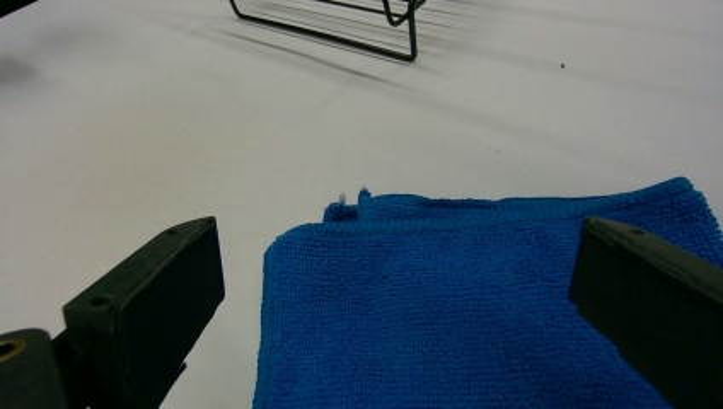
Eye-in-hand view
Estimate the real-world distance between the surface at (84, 121) and the blue cloth at (478, 307).
1. 0.704 metres
2. 0.313 metres
3. 1.055 metres
4. 0.470 metres

2

Where along the depth axis is the blue cloth at (478, 307), counting from the camera?
1. 0.067 metres
2. 0.141 metres

2

Would you say the surface at (161, 319) or the surface at (254, 227) is farther from the camera?
1. the surface at (254, 227)
2. the surface at (161, 319)

1

